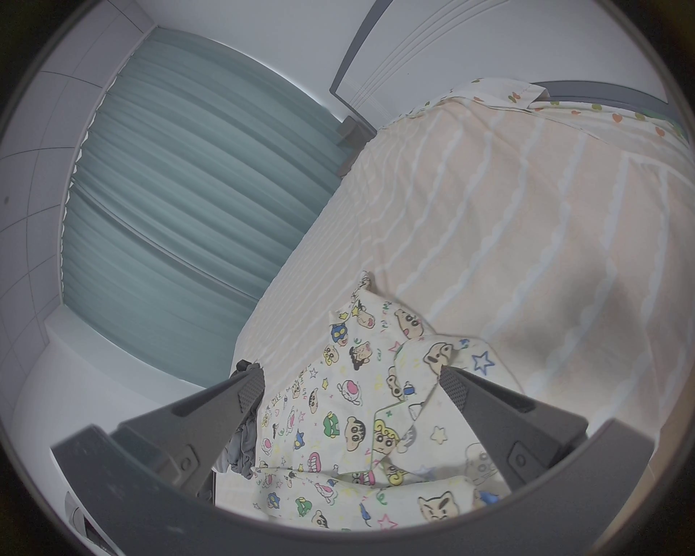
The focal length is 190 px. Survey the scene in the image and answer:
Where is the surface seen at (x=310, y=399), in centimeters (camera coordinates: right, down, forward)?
(-8.1, 26.6, 36.2)

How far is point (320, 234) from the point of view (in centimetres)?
92.5

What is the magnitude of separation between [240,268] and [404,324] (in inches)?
63.78

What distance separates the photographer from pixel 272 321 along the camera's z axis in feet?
2.865

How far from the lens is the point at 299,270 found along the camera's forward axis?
92.0 cm

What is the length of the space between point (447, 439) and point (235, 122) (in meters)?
1.844

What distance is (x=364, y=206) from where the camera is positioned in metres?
0.613

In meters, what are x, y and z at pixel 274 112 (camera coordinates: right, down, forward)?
(-0.545, -1.250, 1.071)

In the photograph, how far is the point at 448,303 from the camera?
9.56 inches

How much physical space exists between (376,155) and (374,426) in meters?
0.682

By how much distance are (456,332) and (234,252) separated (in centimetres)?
166.9

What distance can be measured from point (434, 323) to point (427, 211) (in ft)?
0.706

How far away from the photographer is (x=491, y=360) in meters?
0.160

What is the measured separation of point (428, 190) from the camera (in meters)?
0.334

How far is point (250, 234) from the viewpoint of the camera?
142.8cm

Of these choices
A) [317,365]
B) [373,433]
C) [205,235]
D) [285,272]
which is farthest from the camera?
[205,235]

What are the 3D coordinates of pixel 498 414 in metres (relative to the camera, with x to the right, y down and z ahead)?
(0.053, 0.047, 0.045)

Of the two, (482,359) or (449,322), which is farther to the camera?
(449,322)

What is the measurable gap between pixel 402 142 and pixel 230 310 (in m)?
1.881

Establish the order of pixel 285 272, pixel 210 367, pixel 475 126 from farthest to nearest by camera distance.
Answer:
1. pixel 210 367
2. pixel 285 272
3. pixel 475 126

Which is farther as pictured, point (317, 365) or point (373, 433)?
point (317, 365)

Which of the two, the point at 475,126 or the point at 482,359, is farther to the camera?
the point at 475,126

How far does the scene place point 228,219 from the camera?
1316 millimetres
